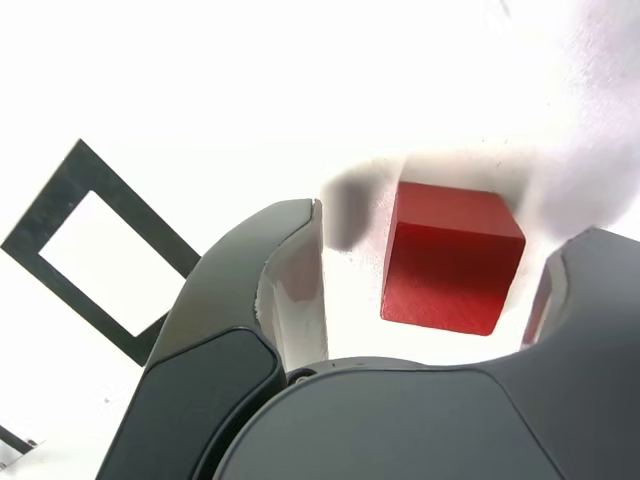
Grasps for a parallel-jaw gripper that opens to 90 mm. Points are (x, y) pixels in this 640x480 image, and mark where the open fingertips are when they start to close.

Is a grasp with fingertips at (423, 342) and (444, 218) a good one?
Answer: No

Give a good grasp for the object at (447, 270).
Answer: [[359, 286], [512, 285]]

